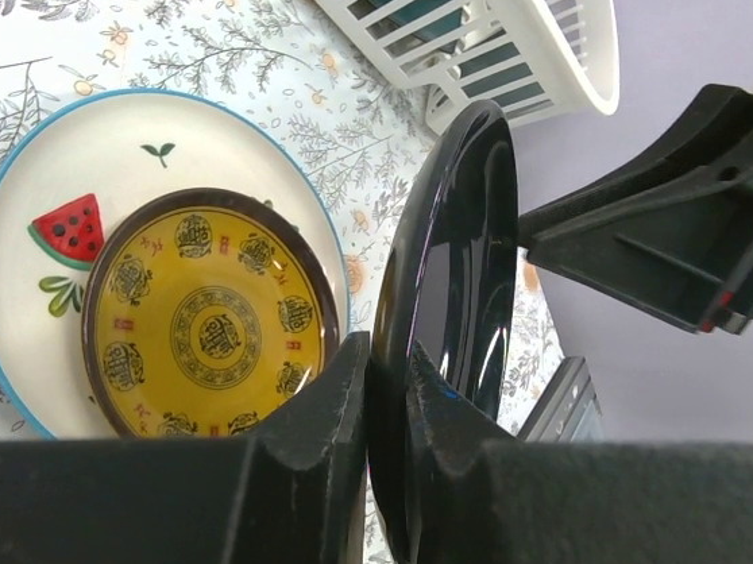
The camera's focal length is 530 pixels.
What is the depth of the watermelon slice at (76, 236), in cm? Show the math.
Physical size ~ 2.7 cm
Opposite edges: (46, 251), (101, 224)
Size in pixels = sqrt((101 - 46)**2 + (251 - 224)**2) = 61 px
Depth = focal length * physical size / size in pixels = 530 * 2.7 / 61 = 23.5 cm
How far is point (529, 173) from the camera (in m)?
0.683
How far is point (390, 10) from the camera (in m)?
0.397
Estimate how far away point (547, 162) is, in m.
0.666
